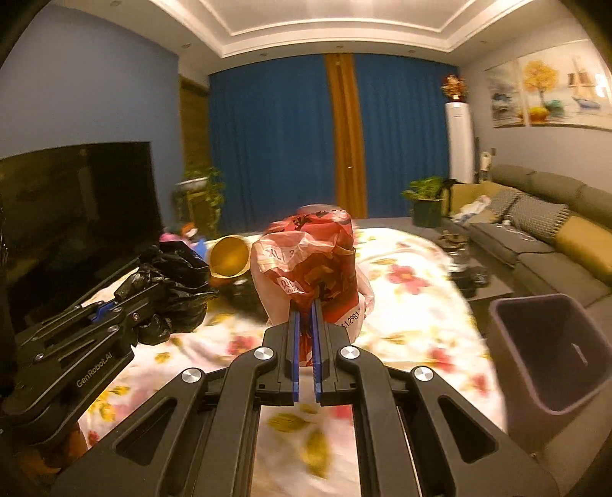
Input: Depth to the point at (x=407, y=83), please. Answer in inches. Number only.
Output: 95.4
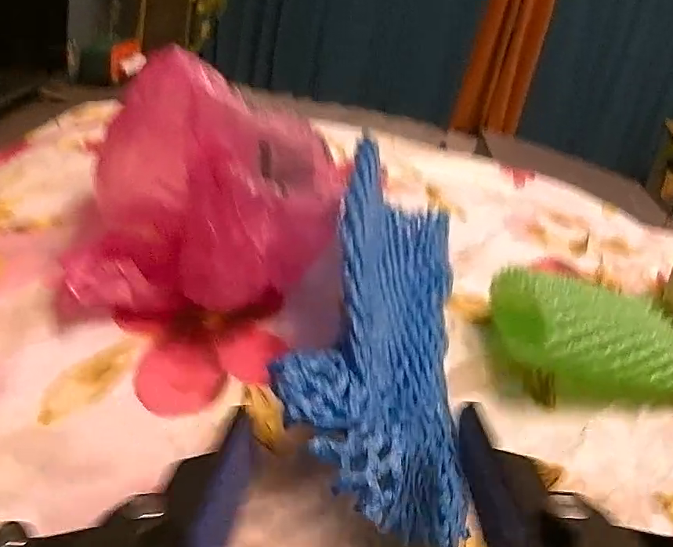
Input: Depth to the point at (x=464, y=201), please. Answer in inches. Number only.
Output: 11.1
